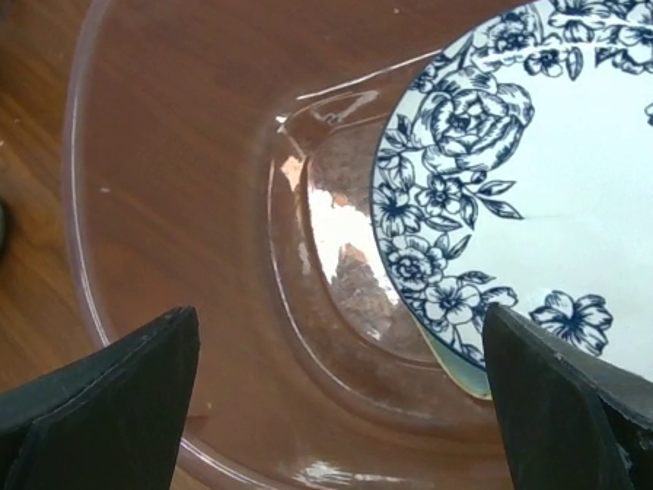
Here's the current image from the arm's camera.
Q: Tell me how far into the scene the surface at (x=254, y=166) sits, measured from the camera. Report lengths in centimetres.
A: The camera is 44.5 cm from the surface at (x=254, y=166).
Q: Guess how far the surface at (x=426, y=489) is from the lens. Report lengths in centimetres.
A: Estimated at 33.3 cm.
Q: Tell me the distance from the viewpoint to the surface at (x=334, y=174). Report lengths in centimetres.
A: The depth is 41.8 cm.
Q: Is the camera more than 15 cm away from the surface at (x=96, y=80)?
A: yes
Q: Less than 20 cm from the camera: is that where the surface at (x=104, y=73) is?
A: no
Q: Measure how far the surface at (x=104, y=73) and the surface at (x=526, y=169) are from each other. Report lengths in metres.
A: My estimate is 0.233 m.
